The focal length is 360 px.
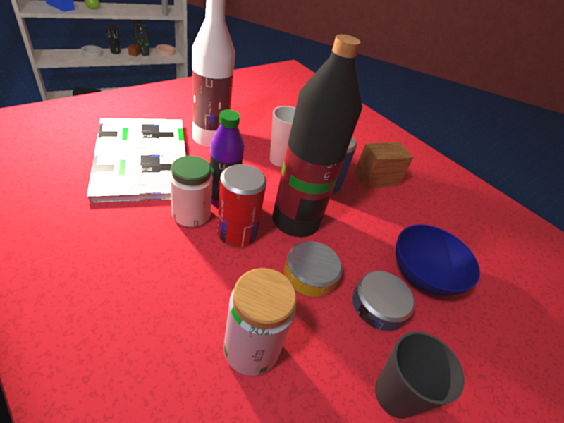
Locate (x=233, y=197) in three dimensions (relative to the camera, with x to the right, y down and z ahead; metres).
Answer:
(-0.067, -0.019, 0.494)

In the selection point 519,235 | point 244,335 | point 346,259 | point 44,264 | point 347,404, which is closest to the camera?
point 244,335

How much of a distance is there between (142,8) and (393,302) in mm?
2007

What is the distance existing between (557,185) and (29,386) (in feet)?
9.044

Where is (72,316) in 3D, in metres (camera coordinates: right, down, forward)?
(-0.262, 0.132, 0.448)

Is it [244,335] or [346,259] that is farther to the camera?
[346,259]

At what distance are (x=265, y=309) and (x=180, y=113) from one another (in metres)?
0.608

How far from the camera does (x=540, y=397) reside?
18.87 inches

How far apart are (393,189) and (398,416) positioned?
45.1 cm

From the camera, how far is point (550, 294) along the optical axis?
61.7cm

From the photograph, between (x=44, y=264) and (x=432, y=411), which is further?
(x=44, y=264)

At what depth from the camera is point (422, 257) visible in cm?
61.9

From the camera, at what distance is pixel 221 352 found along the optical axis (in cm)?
44.8

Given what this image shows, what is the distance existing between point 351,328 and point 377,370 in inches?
2.45

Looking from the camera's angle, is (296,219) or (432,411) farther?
(296,219)

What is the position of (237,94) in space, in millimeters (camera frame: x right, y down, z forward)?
(-117, -306, 931)

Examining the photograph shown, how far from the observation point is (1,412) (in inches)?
34.44

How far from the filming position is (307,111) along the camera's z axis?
18.12 inches

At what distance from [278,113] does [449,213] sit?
0.402m

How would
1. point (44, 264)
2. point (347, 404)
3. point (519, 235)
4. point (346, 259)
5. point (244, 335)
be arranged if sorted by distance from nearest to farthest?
point (244, 335)
point (347, 404)
point (44, 264)
point (346, 259)
point (519, 235)

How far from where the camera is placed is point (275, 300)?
14.31 inches

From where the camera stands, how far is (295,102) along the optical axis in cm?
95.3

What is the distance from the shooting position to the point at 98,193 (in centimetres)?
58.1
